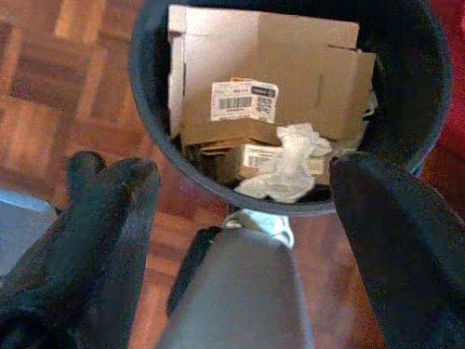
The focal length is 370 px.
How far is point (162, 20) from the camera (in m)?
0.384
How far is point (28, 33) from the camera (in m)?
0.663
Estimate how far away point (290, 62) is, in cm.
42.8
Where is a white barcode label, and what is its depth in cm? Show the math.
Location: (252, 100)
Opposite edges: (211, 99), (275, 102)
Span in pixels = sqrt((275 - 211)^2 + (102 - 99)^2) = 64 px
True span ≈ 7.4 cm
Distance from the camera = focal length * true span / span in pixels = 370 * 7.4 / 64 = 42.8 cm
